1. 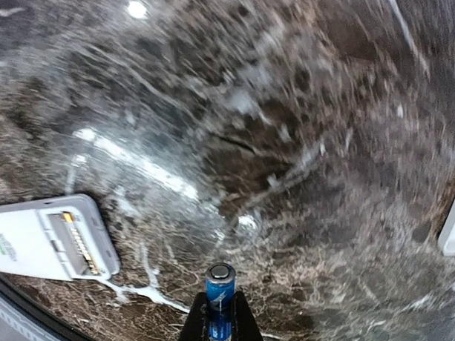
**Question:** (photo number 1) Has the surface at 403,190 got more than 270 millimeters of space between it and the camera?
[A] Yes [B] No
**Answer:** [B] No

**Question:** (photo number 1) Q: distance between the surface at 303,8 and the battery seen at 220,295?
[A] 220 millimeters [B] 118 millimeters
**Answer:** [B] 118 millimeters

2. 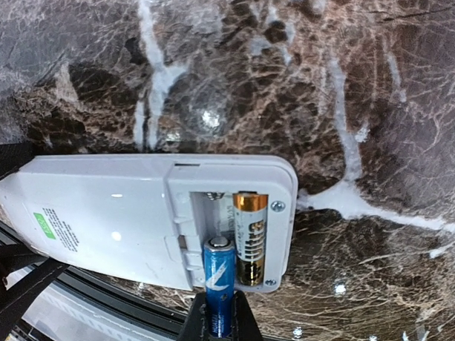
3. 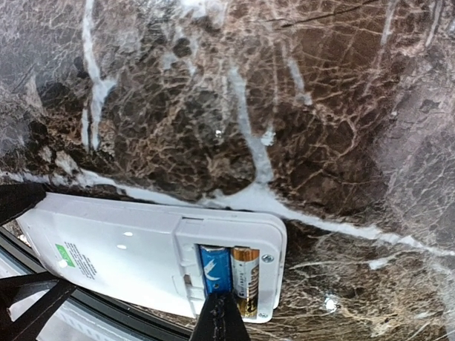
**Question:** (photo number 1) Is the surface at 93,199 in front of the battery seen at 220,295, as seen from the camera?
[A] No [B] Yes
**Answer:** [A] No

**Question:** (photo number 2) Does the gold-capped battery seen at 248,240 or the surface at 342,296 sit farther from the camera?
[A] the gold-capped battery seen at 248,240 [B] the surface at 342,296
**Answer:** [B] the surface at 342,296

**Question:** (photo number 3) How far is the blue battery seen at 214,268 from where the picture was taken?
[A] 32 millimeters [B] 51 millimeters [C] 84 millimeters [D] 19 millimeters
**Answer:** [C] 84 millimeters

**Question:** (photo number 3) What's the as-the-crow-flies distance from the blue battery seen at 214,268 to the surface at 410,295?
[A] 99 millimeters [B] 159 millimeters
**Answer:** [A] 99 millimeters

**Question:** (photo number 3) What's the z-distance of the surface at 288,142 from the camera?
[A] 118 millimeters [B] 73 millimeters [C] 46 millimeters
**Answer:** [B] 73 millimeters

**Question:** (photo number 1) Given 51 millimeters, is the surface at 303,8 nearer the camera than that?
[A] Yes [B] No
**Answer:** [B] No

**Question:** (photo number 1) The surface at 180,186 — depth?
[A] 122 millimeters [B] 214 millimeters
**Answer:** [A] 122 millimeters

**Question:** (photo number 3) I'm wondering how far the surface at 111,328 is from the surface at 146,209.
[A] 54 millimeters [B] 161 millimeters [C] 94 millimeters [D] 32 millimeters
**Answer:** [B] 161 millimeters

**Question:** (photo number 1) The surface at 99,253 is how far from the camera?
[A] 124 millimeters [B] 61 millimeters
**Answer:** [A] 124 millimeters

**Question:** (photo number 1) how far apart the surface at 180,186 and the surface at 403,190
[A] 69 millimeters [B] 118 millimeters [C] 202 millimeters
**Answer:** [B] 118 millimeters

